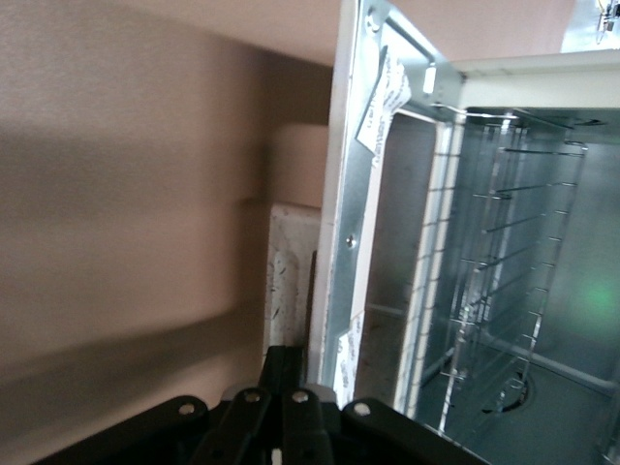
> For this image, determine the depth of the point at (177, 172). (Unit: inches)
6
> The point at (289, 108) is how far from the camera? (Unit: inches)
8
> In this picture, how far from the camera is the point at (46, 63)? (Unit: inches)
5
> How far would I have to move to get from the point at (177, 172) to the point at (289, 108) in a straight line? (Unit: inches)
3
